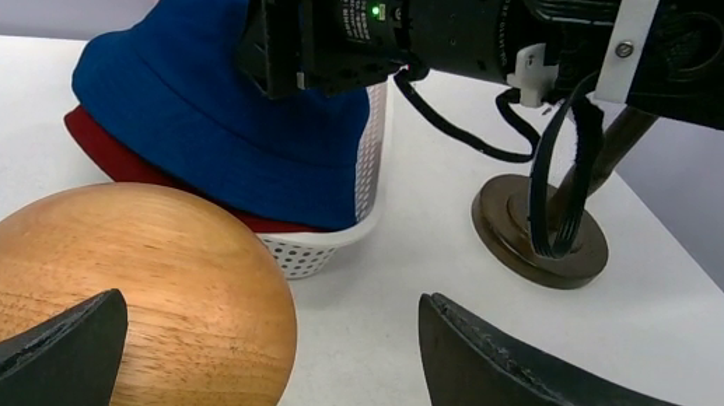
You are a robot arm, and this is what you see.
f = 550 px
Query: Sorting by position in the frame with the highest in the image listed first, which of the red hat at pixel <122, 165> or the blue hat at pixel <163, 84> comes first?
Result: the blue hat
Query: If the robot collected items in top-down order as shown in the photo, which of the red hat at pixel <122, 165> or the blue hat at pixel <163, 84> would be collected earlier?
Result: the blue hat
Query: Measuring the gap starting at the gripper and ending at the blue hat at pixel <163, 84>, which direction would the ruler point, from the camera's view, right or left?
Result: left
